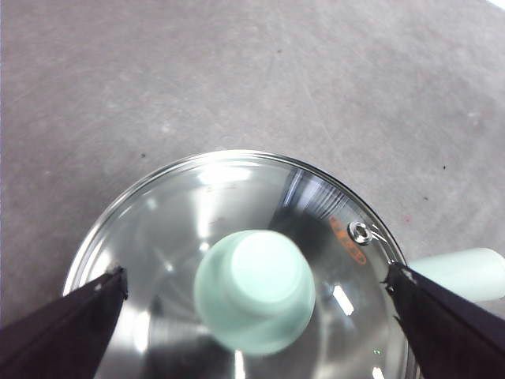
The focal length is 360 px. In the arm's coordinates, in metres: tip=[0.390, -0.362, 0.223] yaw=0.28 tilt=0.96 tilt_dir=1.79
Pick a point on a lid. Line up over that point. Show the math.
Lid: at (160, 228)
Spot straight below the gripper: (261, 277)
Gap right in the picture ≈ -0.045 m
Gap up in the picture ≈ 0.038 m
Picture right, in the arm's axes = (cos(yaw), sin(yaw)) = (cos(0.28), sin(0.28)) = (0.961, 0.276)
Picture up, in the arm's axes = (-sin(yaw), cos(yaw)) = (-0.276, 0.961)
Move = gap right × picture right + gap up × picture up = -0.045 × (0.961, 0.276) + 0.038 × (-0.276, 0.961) = (-0.054, 0.024) m
Goal = tip + move = (0.390, -0.362) + (-0.054, 0.024) = (0.336, -0.338) m
Distance to move = √((-0.054)² + 0.024²) = 0.059 m
Lined up already (within 0.02 m)? 0.059 ≥ 0.02, so no
